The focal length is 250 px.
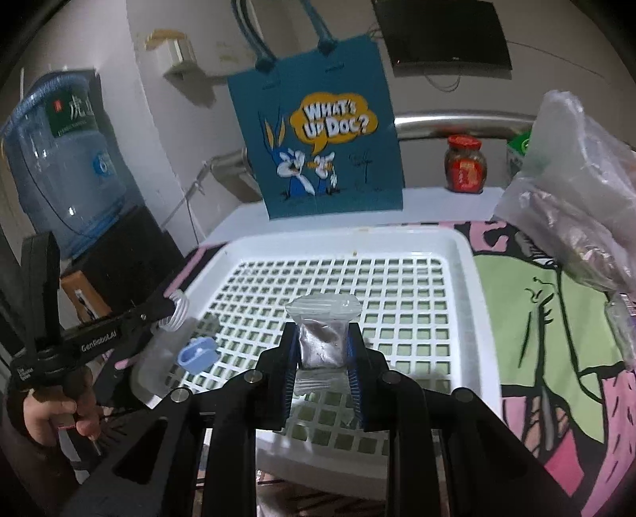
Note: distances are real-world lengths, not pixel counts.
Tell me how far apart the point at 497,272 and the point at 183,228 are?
615 mm

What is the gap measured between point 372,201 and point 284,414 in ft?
1.25

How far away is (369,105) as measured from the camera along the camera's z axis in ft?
1.01

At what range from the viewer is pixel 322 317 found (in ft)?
0.42

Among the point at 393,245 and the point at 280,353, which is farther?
the point at 393,245

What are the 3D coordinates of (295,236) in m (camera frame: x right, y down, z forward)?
(-0.032, -0.038, 0.311)

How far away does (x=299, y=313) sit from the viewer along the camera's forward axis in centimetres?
13.3

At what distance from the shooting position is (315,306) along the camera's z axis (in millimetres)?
139

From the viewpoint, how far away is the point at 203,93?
18.22 inches

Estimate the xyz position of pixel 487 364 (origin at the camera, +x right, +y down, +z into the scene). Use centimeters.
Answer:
(11.0, 6.4, 12.3)

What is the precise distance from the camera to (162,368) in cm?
21.1

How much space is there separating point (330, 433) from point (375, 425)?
0.334 feet

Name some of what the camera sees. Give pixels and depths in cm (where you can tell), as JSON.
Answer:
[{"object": "blue cap", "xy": [198, 355], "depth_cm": 19.8}, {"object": "red-lidded jar", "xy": [465, 163], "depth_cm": 34.0}, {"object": "water jug", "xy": [60, 159]}, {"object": "crumpled plastic bag", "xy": [580, 191]}]

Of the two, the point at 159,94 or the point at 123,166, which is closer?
the point at 159,94

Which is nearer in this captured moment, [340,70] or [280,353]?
[280,353]

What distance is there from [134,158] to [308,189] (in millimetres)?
433

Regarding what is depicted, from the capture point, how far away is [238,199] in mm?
638

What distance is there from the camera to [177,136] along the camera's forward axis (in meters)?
0.42
